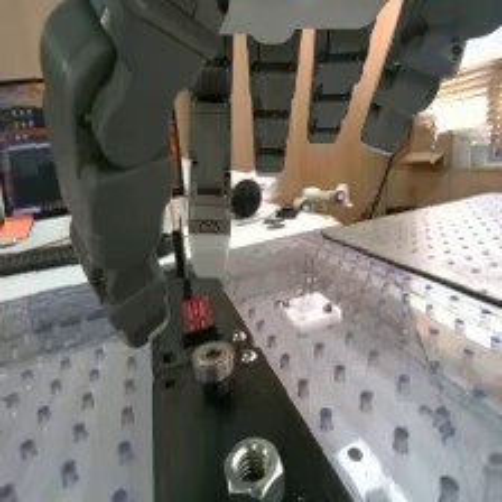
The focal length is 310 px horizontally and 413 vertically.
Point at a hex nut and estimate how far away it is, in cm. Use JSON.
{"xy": [254, 469], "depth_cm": 10.8}
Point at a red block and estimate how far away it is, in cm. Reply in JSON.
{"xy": [198, 314], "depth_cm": 22.3}
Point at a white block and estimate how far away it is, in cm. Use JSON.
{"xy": [312, 312], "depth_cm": 24.1}
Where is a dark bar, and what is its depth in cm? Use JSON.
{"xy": [187, 449], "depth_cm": 13.7}
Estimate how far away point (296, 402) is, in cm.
16.7
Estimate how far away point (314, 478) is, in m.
0.118
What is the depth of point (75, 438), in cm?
16.2
